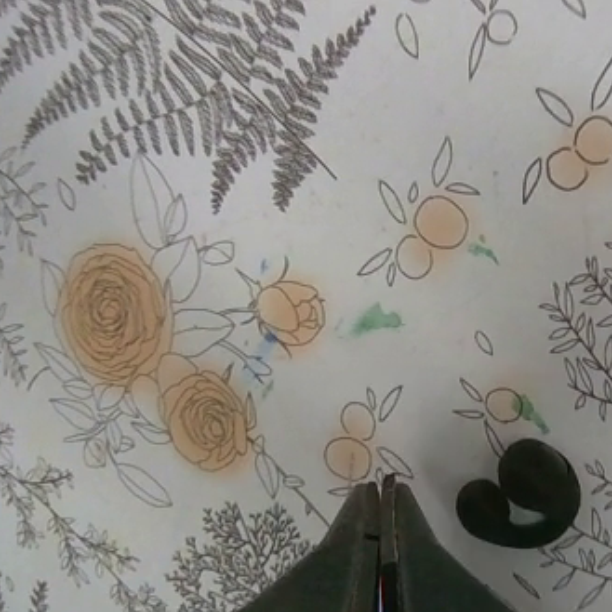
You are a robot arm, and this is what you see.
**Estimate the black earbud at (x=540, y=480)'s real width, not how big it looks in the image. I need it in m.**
It's about 0.02 metres across.

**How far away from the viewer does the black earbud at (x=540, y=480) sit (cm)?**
That's 16 centimetres.

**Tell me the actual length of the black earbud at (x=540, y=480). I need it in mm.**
Approximately 27 millimetres.

